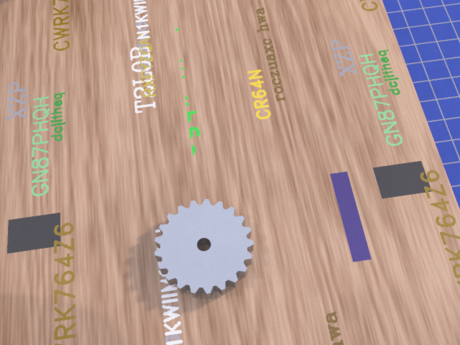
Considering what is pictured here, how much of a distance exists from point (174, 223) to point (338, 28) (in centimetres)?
17.8

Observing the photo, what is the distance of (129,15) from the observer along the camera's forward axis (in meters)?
0.380

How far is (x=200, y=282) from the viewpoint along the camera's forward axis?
28.3cm

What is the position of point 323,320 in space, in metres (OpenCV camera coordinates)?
(0.048, 0.076, 0.284)

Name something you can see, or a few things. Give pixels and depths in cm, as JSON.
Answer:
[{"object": "gear", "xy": [209, 262], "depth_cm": 28.8}]

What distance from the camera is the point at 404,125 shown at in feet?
1.103

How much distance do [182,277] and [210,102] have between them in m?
0.116

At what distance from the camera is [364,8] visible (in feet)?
1.245

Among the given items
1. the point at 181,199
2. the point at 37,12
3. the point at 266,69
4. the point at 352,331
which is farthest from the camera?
the point at 37,12

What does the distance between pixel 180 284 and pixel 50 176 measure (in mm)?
106

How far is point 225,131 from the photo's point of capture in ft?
1.103

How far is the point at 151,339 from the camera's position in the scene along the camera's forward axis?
28.1 centimetres

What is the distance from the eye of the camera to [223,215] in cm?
30.0

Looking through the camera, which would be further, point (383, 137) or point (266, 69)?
point (266, 69)

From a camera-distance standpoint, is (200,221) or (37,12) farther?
(37,12)

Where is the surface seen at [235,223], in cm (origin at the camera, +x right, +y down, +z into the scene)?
(0.3, 2.7, 29.8)

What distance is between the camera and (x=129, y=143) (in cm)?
33.4
